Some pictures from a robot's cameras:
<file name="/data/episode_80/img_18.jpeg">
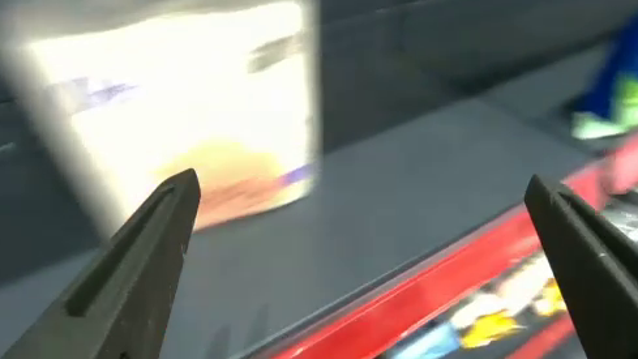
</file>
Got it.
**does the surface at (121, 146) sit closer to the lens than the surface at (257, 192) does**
Yes

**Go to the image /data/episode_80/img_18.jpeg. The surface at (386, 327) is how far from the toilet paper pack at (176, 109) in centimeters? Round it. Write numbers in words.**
Twenty centimetres

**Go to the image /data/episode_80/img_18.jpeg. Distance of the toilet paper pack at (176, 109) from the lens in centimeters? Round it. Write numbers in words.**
Twenty-seven centimetres

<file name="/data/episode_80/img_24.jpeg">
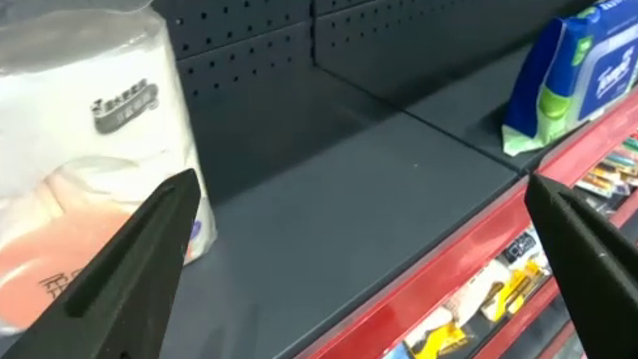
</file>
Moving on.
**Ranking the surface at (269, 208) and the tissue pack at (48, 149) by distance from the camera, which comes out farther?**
The surface at (269, 208)

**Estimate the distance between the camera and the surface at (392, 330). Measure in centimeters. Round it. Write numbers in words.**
Twenty-nine centimetres

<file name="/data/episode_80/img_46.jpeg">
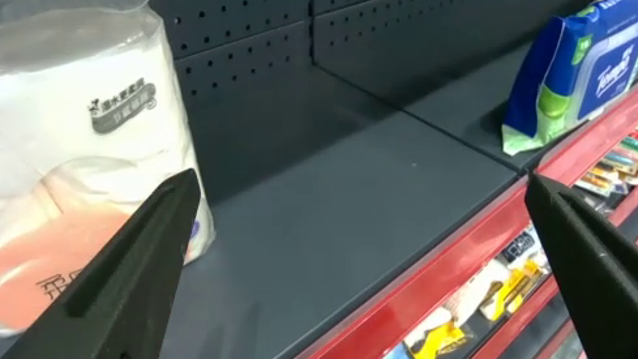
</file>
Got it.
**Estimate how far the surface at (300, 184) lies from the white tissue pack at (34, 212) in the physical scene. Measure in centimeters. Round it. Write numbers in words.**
Nineteen centimetres

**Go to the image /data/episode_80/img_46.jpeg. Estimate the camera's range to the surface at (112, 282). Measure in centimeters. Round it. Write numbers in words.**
Nine centimetres

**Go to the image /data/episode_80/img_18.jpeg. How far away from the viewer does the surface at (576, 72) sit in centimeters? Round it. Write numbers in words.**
Fifty-one centimetres

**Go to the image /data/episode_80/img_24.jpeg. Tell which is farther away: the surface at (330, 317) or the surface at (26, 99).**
The surface at (330, 317)

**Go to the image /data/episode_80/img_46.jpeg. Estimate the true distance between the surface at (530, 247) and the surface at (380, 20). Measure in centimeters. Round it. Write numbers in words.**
Forty-five centimetres

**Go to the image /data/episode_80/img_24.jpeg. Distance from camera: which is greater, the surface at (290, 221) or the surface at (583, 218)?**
The surface at (290, 221)

